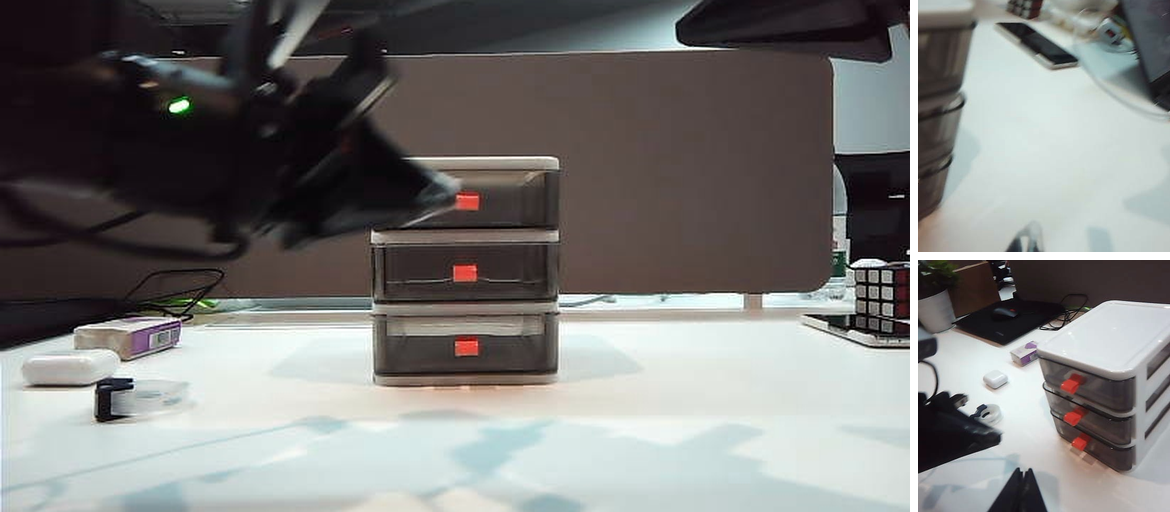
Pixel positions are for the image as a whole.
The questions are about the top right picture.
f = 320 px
**What's the depth of the spot at (988, 202) in this frame in mm?**
That's 280 millimeters.

**Would you say the spot at (1108, 141) or the spot at (1131, 66) is farther from the camera?**
The spot at (1131, 66) is the farther one.

**Give the range difference of the spot at (991, 45) relative to the spot at (919, 168). [mm]**
Roughly 330 millimeters farther from the camera.

**Depth reading at the spot at (1039, 196) in mm?**
300 millimeters, roughly.

